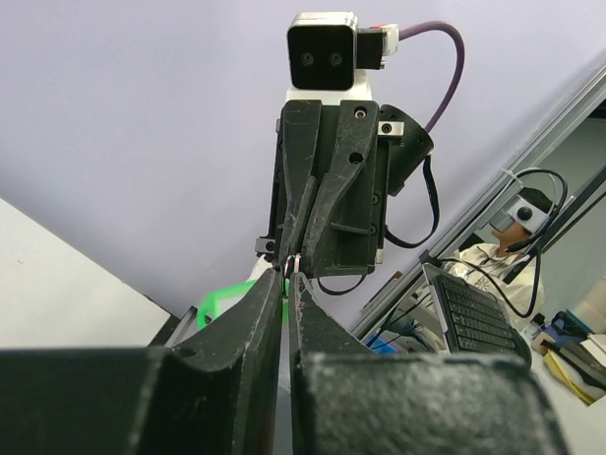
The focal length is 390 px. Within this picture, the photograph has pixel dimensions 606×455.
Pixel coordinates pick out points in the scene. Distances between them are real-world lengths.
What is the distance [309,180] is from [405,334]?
150.2cm

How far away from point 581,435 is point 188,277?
90.55 inches

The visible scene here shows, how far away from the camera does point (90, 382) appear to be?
3.2 cm

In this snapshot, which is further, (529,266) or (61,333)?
(61,333)

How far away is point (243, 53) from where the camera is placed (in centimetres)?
64.4

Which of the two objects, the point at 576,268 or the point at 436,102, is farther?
the point at 576,268

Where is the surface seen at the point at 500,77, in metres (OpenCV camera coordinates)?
(0.318, -0.242, 0.627)

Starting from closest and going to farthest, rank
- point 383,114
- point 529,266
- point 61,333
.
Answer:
point 383,114
point 529,266
point 61,333

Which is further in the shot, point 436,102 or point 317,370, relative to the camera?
point 436,102

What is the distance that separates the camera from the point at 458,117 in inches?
25.57

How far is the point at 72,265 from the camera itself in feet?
2.27

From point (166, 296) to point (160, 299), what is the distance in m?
0.01

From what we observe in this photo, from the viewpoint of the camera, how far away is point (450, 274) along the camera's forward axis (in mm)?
696

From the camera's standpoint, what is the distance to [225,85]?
66.1cm

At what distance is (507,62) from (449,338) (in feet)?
1.47

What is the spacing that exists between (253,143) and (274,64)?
13.6 cm

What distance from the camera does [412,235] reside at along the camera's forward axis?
724 mm

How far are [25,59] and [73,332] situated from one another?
18.83 inches

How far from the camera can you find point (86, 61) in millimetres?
660

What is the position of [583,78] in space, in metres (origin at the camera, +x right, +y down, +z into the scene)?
(0.445, -0.236, 0.615)

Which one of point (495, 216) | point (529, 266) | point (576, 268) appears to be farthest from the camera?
point (576, 268)

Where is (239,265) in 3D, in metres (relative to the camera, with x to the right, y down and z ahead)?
(-0.127, 0.075, 0.769)

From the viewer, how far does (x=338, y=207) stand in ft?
0.68
